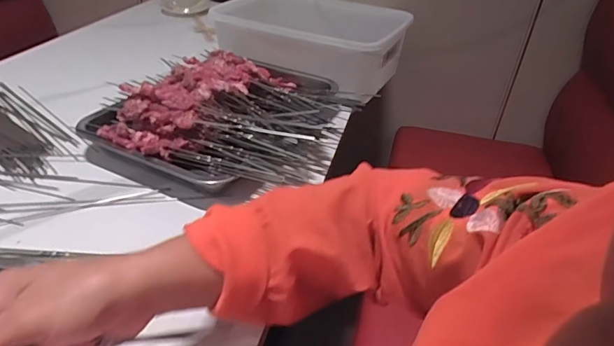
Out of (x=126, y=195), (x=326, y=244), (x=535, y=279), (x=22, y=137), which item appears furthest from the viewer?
(x=22, y=137)

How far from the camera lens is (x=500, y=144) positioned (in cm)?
153.3

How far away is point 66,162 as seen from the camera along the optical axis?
0.581 meters

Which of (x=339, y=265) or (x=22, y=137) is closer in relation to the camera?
(x=339, y=265)

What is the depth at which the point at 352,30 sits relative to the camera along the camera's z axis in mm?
1099

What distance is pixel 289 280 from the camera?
1.009 ft

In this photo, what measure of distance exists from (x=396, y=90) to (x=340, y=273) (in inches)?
40.61

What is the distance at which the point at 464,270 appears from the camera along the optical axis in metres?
0.263

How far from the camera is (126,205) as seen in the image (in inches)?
20.48

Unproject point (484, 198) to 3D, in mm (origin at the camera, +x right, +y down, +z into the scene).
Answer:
(117, 17, 284)

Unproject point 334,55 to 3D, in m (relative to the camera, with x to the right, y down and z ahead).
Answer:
(0.048, -0.202, 0.743)

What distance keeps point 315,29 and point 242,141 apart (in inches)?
25.18

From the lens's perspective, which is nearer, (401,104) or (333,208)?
(333,208)

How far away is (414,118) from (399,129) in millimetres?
74

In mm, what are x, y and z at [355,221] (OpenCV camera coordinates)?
(38, 38, 338)

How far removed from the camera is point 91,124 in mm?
580

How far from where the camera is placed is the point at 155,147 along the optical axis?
53.4 centimetres

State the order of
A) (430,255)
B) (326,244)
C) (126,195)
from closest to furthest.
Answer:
(430,255)
(326,244)
(126,195)

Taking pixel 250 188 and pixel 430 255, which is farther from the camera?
pixel 250 188

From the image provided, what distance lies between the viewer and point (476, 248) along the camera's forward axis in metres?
0.254

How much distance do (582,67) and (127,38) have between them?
1216 mm

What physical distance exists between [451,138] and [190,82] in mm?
1121

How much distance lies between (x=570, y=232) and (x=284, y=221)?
185mm
